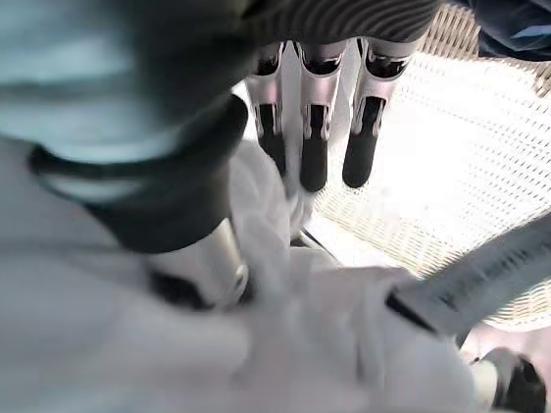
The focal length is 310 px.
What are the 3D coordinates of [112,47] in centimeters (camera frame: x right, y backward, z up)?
(-2.4, -4.6, 2.3)

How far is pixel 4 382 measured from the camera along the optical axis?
0.235 ft

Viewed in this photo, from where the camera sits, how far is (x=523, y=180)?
1.086 ft

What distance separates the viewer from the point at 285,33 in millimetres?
69

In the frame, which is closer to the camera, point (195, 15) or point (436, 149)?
point (195, 15)

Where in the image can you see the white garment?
[300, 359]

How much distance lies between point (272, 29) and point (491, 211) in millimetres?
405

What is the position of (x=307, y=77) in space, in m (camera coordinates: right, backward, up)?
(0.013, -0.133, 0.054)

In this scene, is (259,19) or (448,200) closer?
(259,19)

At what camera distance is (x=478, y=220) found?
389mm

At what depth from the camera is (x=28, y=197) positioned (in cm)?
7.9

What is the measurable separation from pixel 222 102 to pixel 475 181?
1.276 ft

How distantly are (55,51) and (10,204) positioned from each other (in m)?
0.052

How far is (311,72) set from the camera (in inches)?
5.12

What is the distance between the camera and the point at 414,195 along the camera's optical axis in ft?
1.390

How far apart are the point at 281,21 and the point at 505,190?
1.257ft

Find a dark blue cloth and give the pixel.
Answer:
(525,7)

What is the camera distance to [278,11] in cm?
6.3

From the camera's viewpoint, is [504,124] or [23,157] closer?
[23,157]
